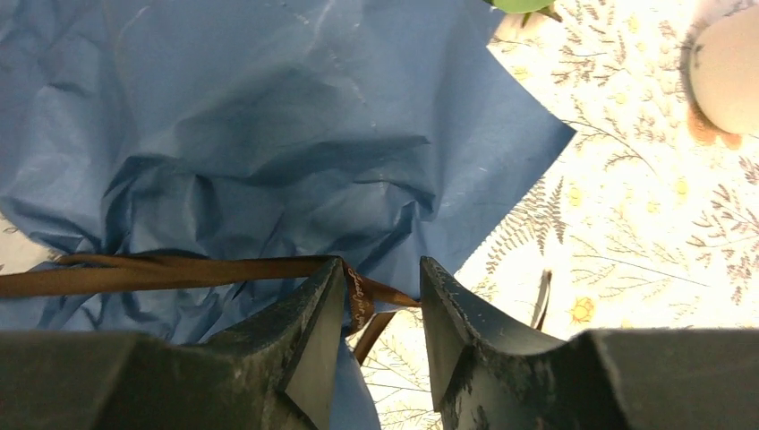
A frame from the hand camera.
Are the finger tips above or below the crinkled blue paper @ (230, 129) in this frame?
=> Below
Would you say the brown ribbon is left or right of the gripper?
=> Left
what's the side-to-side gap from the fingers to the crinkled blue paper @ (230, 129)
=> Left: 4.5cm
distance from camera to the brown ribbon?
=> About 13.3cm
